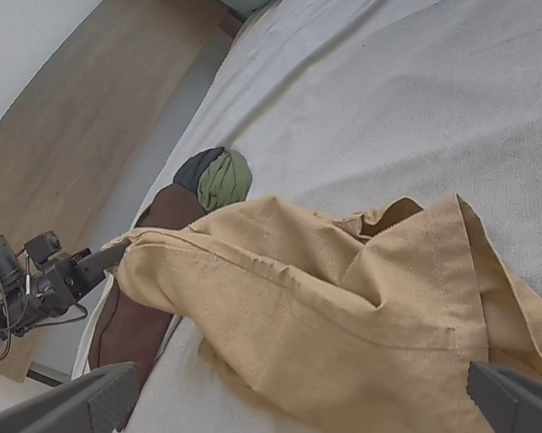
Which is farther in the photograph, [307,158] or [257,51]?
[257,51]

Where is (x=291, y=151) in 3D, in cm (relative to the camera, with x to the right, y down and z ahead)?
(3.0, -9.6, 52.2)

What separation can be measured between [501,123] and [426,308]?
7.56 inches

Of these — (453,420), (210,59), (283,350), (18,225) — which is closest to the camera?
(453,420)

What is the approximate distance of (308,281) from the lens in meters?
0.223

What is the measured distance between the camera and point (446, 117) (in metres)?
0.312

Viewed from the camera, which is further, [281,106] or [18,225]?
[18,225]

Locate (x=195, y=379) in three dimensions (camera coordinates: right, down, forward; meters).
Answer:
(-0.097, 0.206, 0.430)

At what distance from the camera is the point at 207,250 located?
0.339 metres

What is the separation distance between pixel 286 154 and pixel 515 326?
0.421 meters

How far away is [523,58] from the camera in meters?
0.264

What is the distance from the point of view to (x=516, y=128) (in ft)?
0.799

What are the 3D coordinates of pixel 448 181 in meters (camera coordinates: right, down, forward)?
(0.151, -0.028, 0.279)

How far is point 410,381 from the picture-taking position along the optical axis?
15.9 centimetres

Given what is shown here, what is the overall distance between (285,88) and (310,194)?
0.312 metres

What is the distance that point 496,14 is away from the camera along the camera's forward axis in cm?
31.3

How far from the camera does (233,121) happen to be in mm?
782

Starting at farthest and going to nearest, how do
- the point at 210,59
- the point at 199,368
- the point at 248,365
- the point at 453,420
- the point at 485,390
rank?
the point at 210,59
the point at 199,368
the point at 248,365
the point at 453,420
the point at 485,390

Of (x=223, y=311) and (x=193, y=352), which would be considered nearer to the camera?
(x=223, y=311)

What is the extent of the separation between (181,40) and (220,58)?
0.184m

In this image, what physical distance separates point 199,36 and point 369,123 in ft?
3.582

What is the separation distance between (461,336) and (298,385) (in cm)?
10.9

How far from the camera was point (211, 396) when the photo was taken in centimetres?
39.1
